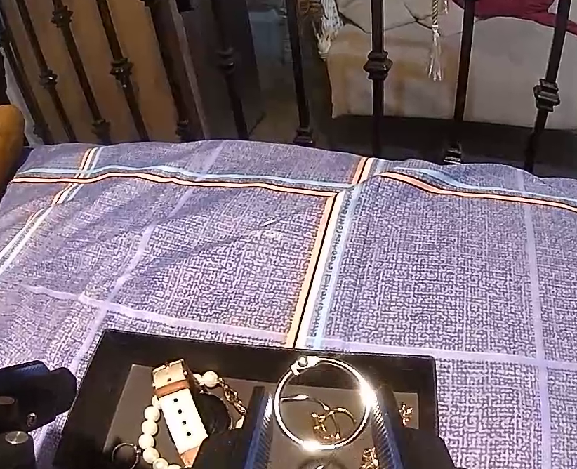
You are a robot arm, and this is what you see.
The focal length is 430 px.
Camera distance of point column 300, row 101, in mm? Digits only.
616
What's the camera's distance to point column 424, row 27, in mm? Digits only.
1098
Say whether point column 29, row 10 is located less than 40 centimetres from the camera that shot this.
no
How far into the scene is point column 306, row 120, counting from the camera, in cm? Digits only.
63.8
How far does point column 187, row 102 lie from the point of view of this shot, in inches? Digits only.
28.2
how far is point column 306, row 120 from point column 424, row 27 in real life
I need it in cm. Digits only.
72.0
